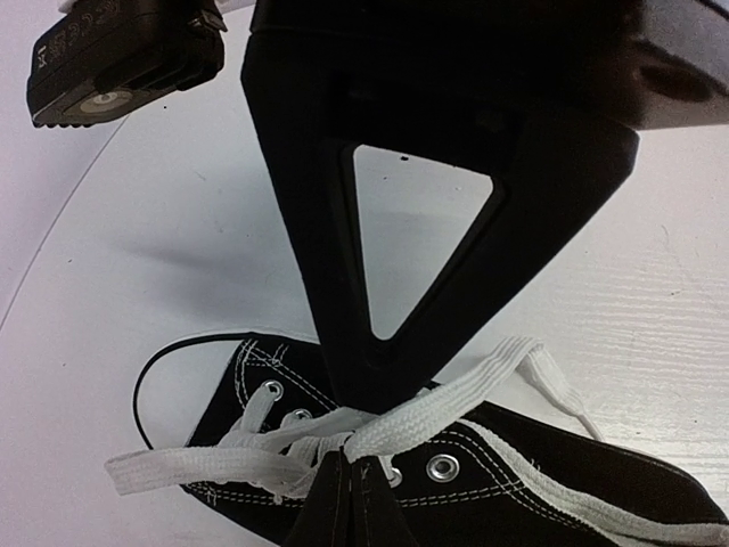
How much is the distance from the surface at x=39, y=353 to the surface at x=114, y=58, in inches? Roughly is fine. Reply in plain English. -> As the crow flies, the surface at x=39, y=353 to the surface at x=114, y=58 is 13 in.
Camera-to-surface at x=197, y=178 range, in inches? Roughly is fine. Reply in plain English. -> From the lens, the surface at x=197, y=178 is about 11 in away.
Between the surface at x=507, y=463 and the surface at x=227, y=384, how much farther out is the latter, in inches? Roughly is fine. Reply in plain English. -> The difference in camera distance, the surface at x=227, y=384 minus the surface at x=507, y=463, is 2 in.
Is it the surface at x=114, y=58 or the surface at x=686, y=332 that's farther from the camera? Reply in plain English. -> Comparing how far the surface at x=114, y=58 and the surface at x=686, y=332 are from the camera, the farther is the surface at x=686, y=332.
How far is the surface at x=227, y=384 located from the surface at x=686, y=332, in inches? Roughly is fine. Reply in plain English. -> The vector from the surface at x=227, y=384 to the surface at x=686, y=332 has a length of 8 in.
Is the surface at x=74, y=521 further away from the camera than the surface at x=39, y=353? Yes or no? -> no
